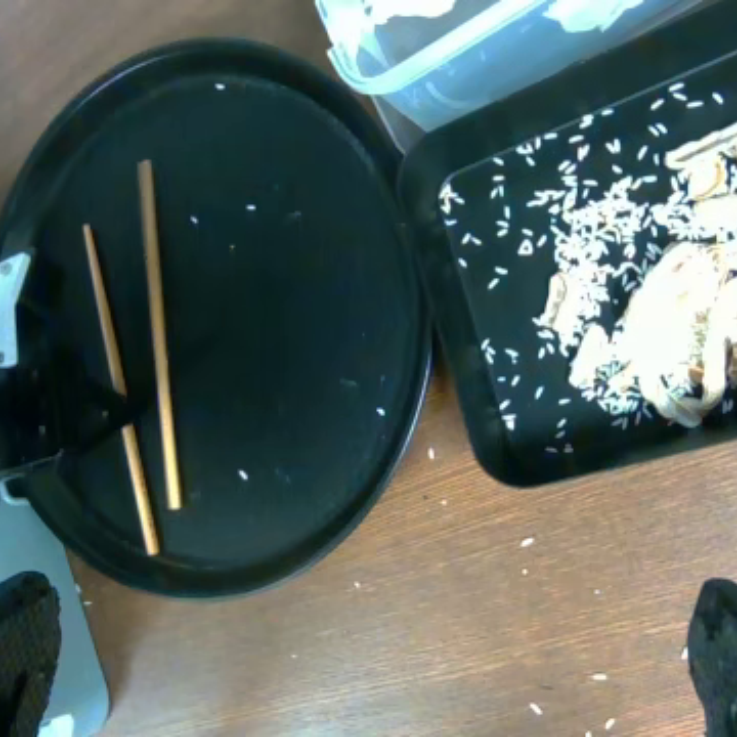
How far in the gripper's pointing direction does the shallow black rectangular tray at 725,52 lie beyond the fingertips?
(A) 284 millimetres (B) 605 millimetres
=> A
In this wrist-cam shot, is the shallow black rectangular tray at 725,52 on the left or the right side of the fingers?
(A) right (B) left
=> A
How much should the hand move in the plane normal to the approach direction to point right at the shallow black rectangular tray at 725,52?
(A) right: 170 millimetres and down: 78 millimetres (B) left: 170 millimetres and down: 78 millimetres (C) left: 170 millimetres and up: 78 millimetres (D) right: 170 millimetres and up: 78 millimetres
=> D
